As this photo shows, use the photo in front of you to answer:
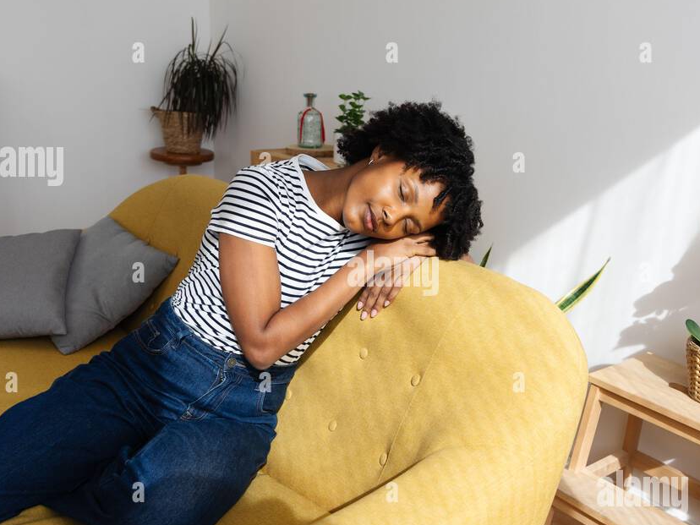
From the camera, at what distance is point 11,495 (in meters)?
1.41

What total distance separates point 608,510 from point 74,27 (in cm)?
323

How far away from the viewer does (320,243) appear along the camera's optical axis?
59.5 inches

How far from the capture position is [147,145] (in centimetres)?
409

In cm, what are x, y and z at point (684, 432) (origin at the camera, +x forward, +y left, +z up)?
(168, -77, -39)

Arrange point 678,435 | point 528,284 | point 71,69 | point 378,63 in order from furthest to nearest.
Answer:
1. point 71,69
2. point 378,63
3. point 528,284
4. point 678,435

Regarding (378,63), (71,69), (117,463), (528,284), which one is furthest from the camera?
(71,69)

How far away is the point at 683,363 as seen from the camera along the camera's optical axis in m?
1.99

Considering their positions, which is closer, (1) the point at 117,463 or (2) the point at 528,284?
(1) the point at 117,463

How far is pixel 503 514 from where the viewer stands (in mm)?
1203

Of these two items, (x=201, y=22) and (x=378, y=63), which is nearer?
(x=378, y=63)

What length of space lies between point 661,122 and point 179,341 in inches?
53.2

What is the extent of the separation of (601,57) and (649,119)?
9.2 inches

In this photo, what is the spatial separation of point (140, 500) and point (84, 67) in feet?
9.87

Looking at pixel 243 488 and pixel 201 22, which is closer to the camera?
pixel 243 488

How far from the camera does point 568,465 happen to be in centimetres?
196

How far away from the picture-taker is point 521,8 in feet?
7.67

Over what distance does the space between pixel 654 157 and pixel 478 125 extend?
26.0 inches

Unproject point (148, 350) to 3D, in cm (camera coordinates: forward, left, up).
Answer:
(156, 41, -18)

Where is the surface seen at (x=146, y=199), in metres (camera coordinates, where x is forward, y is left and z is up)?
(2.60, 0.67, 0.21)

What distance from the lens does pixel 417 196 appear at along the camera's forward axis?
4.64 ft

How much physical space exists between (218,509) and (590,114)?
148 cm

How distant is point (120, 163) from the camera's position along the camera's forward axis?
4.04 metres
